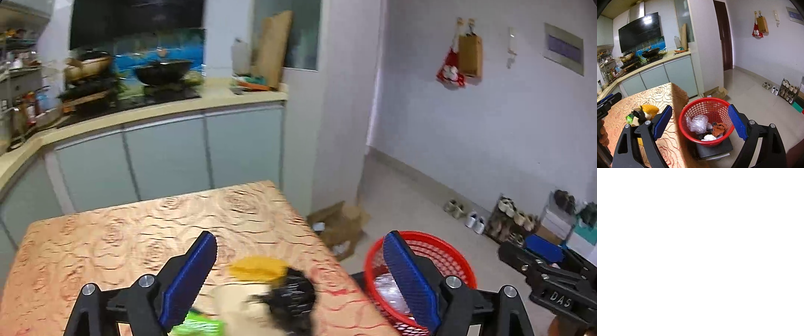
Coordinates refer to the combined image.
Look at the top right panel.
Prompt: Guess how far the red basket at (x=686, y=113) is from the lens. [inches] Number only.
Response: 12.3

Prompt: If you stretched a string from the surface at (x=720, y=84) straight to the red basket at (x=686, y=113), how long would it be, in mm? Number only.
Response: 906

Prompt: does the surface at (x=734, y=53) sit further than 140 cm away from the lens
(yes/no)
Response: Yes.

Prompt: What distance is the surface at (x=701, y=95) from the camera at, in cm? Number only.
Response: 129.0

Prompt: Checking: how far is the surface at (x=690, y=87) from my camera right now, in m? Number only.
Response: 1.280

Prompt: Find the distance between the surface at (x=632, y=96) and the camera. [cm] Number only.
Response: 45.2

